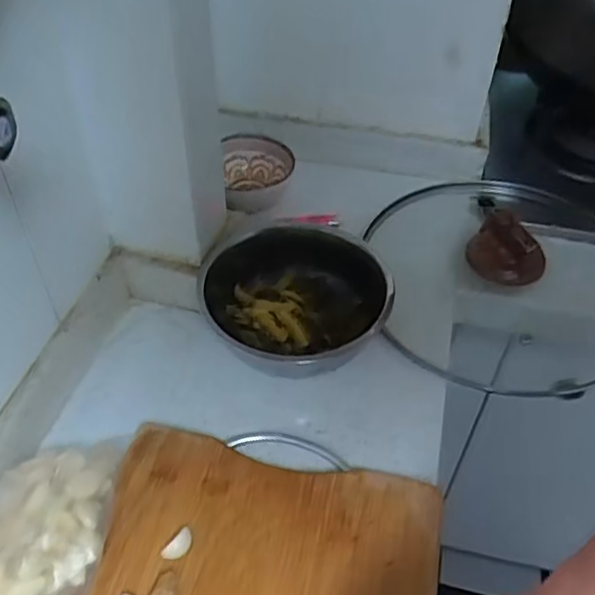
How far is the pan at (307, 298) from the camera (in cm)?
63.3
